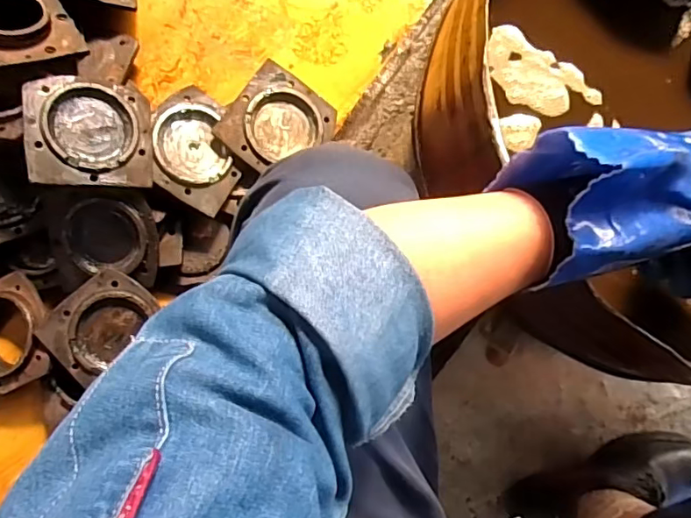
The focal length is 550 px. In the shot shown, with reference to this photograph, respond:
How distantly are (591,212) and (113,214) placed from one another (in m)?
0.70

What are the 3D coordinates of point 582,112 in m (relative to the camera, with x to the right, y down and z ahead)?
(0.226, -0.140, 0.552)

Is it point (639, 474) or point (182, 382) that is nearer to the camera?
point (182, 382)

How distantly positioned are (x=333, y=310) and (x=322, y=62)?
75.8 centimetres

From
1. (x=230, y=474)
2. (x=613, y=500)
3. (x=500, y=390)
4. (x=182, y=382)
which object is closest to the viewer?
(x=230, y=474)

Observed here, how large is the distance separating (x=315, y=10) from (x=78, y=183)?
0.48 meters

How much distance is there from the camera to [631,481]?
0.75 meters

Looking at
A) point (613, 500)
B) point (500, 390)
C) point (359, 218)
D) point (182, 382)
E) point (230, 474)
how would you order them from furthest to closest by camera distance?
point (500, 390) > point (613, 500) > point (359, 218) > point (182, 382) > point (230, 474)

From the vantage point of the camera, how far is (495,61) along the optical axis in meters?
0.55

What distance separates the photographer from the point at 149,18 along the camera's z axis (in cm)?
91.2

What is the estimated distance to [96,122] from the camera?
0.77m

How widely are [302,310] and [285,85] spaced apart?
71.0cm

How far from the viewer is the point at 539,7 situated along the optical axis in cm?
55.9

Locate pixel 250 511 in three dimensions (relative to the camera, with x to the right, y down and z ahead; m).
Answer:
(-0.030, 0.079, 0.168)

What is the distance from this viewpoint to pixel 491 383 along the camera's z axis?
83.6 cm

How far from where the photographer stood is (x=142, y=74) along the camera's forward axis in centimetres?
90.3

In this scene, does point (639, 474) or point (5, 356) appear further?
point (5, 356)

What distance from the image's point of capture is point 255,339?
0.23 m

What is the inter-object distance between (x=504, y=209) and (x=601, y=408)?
0.67m

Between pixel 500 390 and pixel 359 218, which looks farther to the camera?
pixel 500 390

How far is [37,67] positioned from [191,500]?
839 mm

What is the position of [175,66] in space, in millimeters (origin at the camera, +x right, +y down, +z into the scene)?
(-287, -324, 906)

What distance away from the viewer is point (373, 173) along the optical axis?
33.5 centimetres
